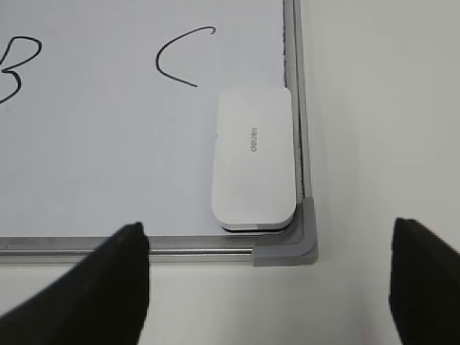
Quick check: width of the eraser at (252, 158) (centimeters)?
6.0 cm wide.
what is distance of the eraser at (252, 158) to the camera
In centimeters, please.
Depth: 34.6 cm.
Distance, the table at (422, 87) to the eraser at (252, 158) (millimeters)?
The distance is about 185 mm.
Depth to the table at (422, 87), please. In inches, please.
The depth is 16.8 in.
